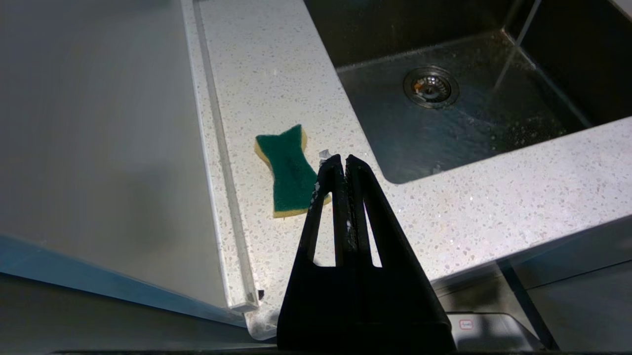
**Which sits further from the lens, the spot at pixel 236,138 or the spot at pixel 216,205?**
the spot at pixel 236,138

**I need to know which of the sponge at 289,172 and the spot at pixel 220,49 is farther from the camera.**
the spot at pixel 220,49

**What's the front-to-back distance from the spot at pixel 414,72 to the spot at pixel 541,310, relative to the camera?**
9.9 inches

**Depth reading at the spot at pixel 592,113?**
25.5 inches

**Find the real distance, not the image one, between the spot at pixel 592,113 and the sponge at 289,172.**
26.1 inches

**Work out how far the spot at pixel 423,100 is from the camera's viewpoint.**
27.2 inches

